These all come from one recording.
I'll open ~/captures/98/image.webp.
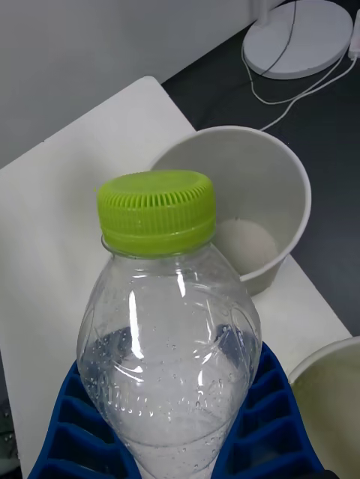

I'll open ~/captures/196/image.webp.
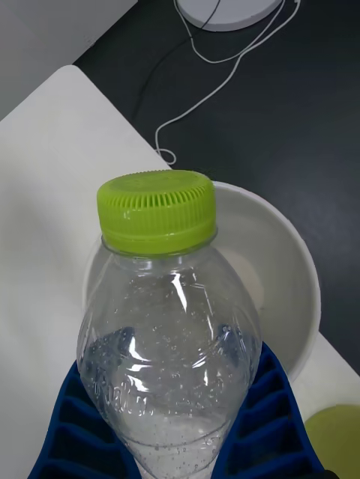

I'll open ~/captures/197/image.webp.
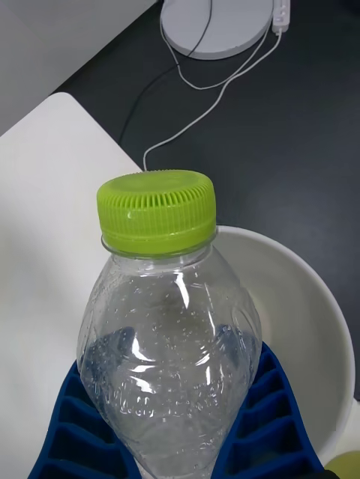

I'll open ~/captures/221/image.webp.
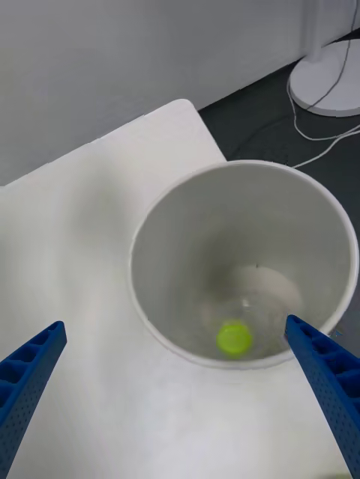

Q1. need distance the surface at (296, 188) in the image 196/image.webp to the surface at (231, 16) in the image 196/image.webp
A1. 0.92 metres

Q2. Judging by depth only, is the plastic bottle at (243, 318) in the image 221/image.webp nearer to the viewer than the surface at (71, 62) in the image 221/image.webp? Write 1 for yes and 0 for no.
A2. 1

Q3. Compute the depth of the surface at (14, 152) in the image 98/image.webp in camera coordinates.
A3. 1.68 metres

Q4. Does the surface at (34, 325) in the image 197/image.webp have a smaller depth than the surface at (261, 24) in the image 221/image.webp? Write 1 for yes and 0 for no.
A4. 1

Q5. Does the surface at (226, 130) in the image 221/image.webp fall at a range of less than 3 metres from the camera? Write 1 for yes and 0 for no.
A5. 1

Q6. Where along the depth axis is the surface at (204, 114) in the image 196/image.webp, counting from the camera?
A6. 1.37 metres

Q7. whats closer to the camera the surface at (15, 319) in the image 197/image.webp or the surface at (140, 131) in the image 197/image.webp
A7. the surface at (15, 319) in the image 197/image.webp

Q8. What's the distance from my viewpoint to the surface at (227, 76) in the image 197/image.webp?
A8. 1.45 metres

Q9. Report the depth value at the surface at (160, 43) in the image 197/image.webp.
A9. 1.58 metres

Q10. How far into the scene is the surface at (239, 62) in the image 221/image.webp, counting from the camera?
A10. 1.68 metres

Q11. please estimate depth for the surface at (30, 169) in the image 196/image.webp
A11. 0.60 metres

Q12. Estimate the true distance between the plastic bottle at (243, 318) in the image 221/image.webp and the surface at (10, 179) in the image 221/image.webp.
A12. 1.74 metres

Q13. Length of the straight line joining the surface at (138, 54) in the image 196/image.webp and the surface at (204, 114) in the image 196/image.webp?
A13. 0.54 metres

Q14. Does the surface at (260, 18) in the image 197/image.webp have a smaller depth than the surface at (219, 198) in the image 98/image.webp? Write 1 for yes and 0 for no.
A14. 0

